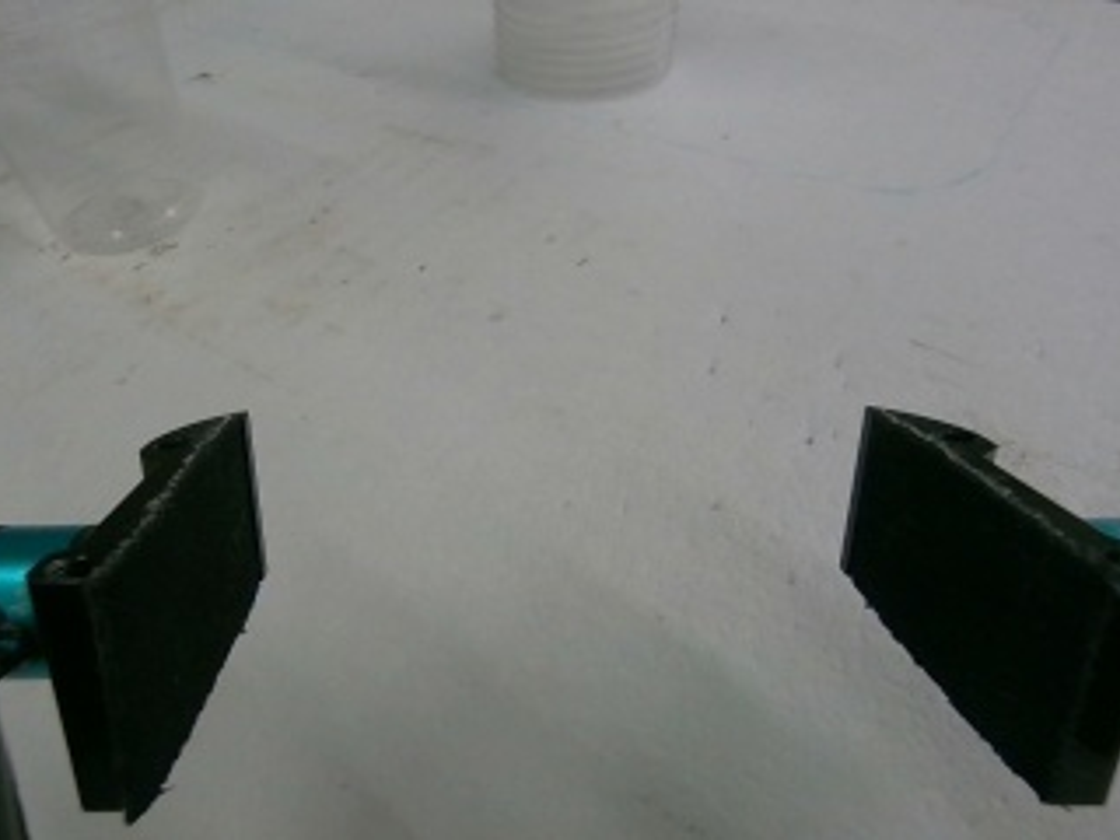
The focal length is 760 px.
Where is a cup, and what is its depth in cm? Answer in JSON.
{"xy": [582, 47], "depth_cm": 27.0}
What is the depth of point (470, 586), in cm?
13.6
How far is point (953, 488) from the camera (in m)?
0.08
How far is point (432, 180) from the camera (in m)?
0.25
